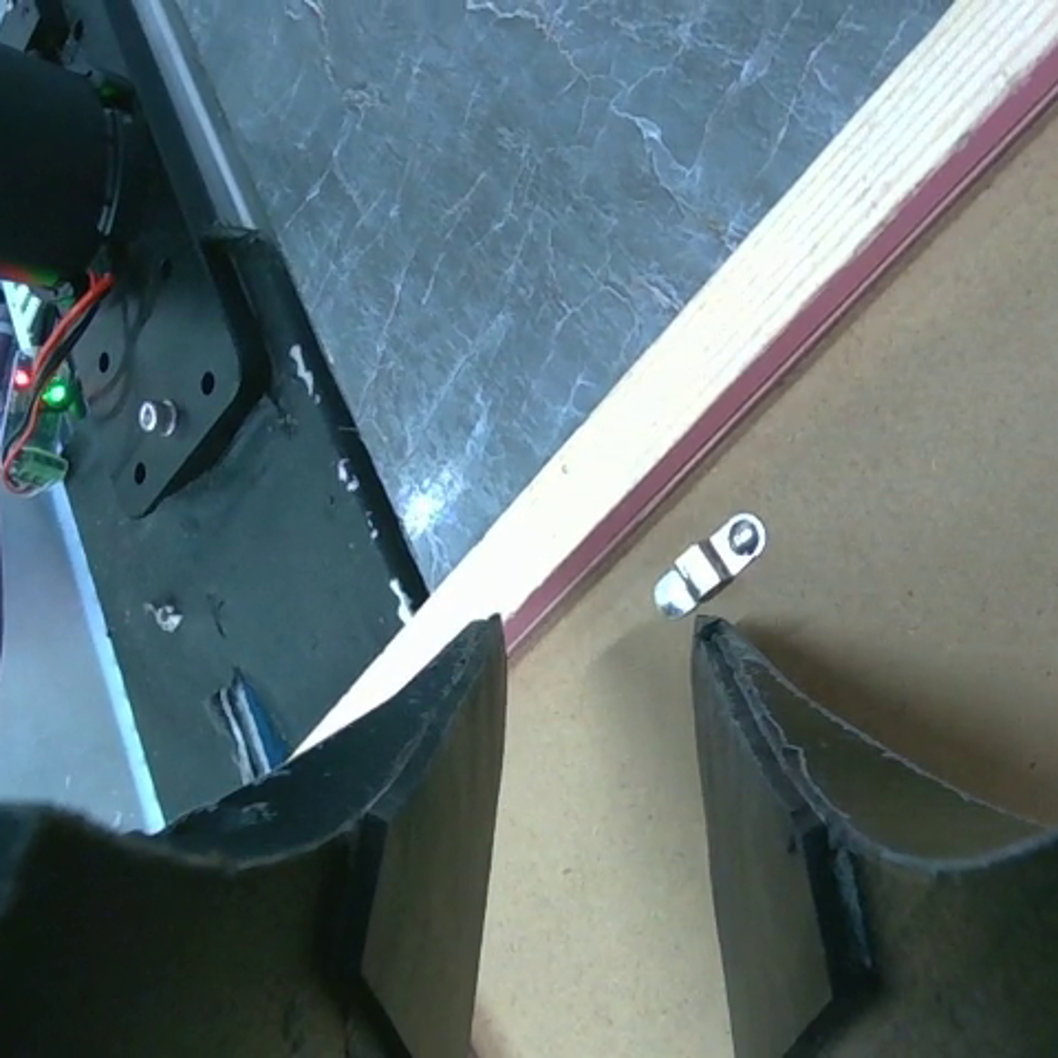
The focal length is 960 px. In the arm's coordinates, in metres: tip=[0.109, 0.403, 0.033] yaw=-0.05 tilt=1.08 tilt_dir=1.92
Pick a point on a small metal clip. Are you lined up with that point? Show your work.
Small metal clip: pixel (719, 556)
Going straight down, the gripper lands at: (648, 635)
Error right in the image: about 0.014 m
Error up in the image: about 0.013 m
Image right, in the arm's axes = (cos(yaw), sin(yaw)) = (cos(-0.05), sin(-0.05)) = (0.999, -0.050)
Image up, in the arm's axes = (-sin(yaw), cos(yaw)) = (0.050, 0.999)
Move = error right * image right + error up * image up = 0.014 * (0.999, -0.050) + 0.013 * (0.050, 0.999) = (0.015, 0.012) m
Target = tip + move = (0.109, 0.403) + (0.015, 0.012) = (0.124, 0.415) m
Distance to move = sqrt(0.015^2 + 0.012^2) = 0.019 m
Lined up (within 0.02 m)? 0.019 < 0.02, so yes
